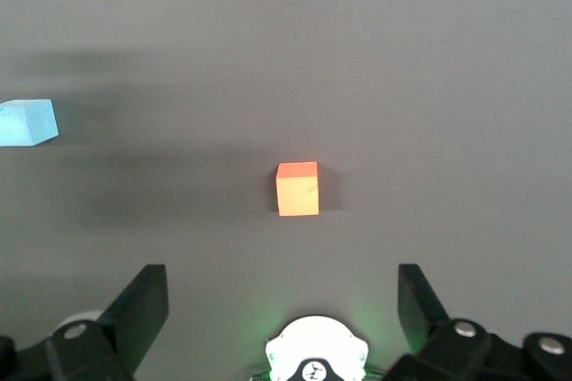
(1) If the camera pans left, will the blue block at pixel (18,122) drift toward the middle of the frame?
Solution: Yes.
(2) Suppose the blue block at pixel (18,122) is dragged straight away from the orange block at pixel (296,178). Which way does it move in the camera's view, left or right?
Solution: Left.
